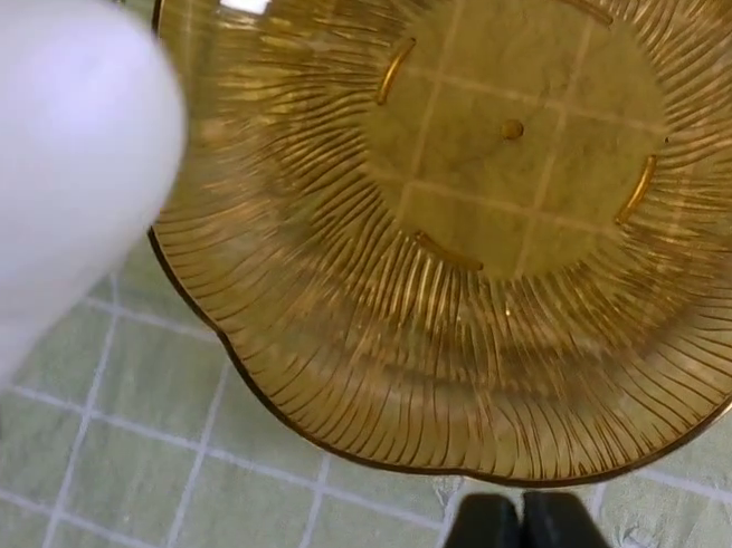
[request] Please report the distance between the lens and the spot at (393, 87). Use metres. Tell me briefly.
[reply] Estimated at 0.377 m.
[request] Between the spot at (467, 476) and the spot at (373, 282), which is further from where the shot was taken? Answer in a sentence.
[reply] My answer is the spot at (373, 282).
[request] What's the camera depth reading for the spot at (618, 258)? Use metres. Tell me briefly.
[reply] Close to 0.347 m.
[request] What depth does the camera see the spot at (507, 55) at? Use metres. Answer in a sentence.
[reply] It's roughly 0.366 m from the lens.
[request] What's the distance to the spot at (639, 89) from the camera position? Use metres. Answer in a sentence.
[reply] The camera is 0.351 m from the spot at (639, 89).
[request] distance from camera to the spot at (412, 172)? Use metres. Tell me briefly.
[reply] 0.371 m or so.
